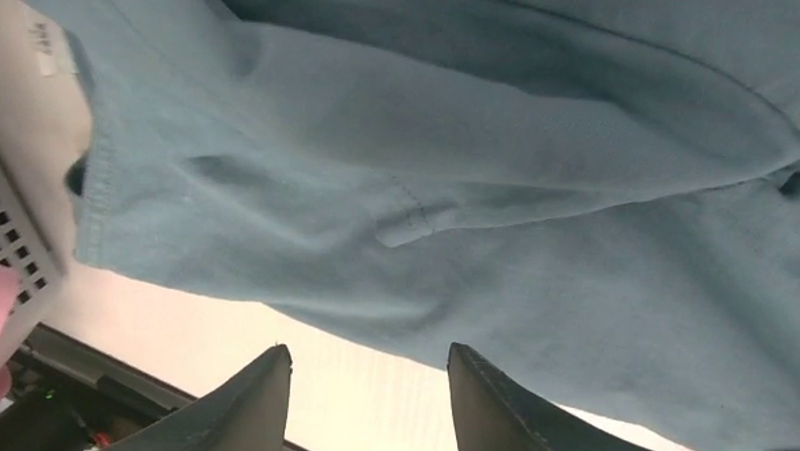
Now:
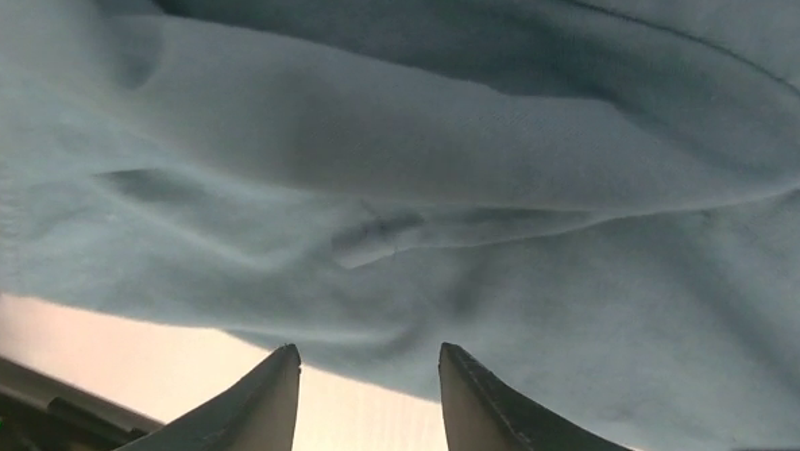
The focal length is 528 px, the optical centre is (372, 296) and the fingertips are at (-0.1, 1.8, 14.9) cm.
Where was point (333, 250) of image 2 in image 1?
[378, 231]
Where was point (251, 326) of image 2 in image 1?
[300, 299]
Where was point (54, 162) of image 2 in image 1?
[148, 147]
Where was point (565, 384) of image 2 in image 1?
[576, 355]
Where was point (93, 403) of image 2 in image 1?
[138, 380]
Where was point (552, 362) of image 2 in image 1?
[565, 335]
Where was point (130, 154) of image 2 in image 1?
[212, 142]
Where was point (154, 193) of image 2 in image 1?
[228, 177]
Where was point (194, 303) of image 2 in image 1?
[253, 277]
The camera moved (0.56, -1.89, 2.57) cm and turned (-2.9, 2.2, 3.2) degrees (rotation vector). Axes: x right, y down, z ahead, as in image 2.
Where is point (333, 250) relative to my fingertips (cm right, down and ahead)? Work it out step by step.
In image 1: (378, 231)
Lens distortion: small
Without the rotation = (378, 231) rotated by (2.9, -2.2, -3.2) degrees = (353, 204)
Shift in y = 204 - 250 = -46 px
Pixels from centre = 204 - 296 = -92 px
Depth = (focal length * move down - pixels from centre * move ahead) / shift = (528 * (-1.89) - (-92) * 2.57) / (-46) = (-997.92 - (-236.44)) / (-46) = -761.48 / (-46) = 16.6 cm
Right of the camera = (x - centre x) * depth / focal length = (333 - 372) * 16.6 / 528 = -1.2 cm
Down from the camera = (y - centre y) * depth / focal length = (250 - 296) * 16.6 / 528 = -1.4 cm
Offset = (right, down, depth) - fingertips = (-1.2, -1.4, 16.6) - (-0.1, 1.8, 14.9) = (-1.1, -3.2, 1.7) cm
Between the fingers? no
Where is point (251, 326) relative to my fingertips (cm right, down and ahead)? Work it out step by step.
In image 1: (300, 299)
Lens distortion: small
Without the rotation = (300, 299) rotated by (2.9, -2.2, -3.2) degrees = (279, 277)
Shift in y = 277 - 326 = -49 px
Pixels from centre = 277 - 296 = -19 px
Depth = (focal length * move down - pixels from centre * move ahead) / shift = (528 * (-1.89) - (-19) * 2.57) / (-49) = (-997.92 - (-48.83)) / (-49) = -949.09 / (-49) = 19.4 cm
Right of the camera = (x - centre x) * depth / focal length = (251 - 372) * 19.4 / 528 = -4.4 cm
Down from the camera = (y - centre y) * depth / focal length = (326 - 296) * 19.4 / 528 = 1.1 cm
Offset = (right, down, depth) - fingertips = (-4.4, 1.1, 19.4) - (-0.1, 1.8, 14.9) = (-4.3, -0.7, 4.5) cm
Between the fingers? no
